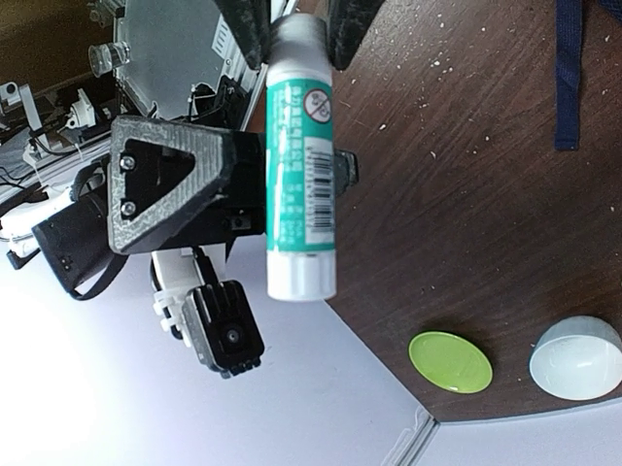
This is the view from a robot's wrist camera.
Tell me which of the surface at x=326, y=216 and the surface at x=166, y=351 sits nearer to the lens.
the surface at x=326, y=216

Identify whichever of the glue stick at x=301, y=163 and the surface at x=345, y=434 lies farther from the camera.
the surface at x=345, y=434

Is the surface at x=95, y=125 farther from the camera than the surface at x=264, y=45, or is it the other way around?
the surface at x=95, y=125

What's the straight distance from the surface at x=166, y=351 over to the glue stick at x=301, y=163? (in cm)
about 58cm

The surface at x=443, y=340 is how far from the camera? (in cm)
about 46cm

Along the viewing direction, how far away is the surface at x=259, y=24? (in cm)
about 7cm

